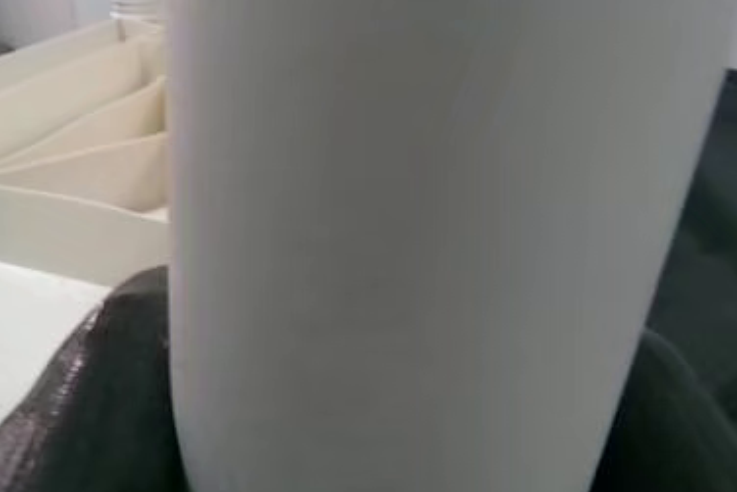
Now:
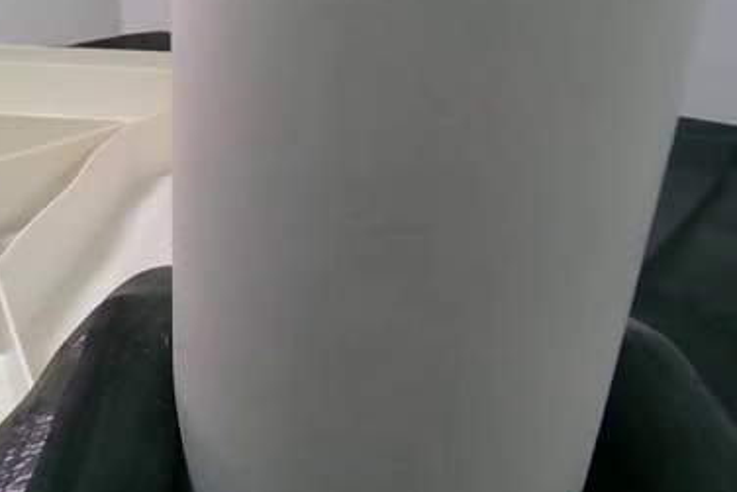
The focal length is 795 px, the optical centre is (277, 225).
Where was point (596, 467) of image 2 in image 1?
on the gripper
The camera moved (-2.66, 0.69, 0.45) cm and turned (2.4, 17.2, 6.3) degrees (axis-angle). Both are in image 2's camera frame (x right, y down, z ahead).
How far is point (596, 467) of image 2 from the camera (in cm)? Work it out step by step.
Match in image 1: it moves with the camera, so can't triangulate
Depth: about 6.3 cm
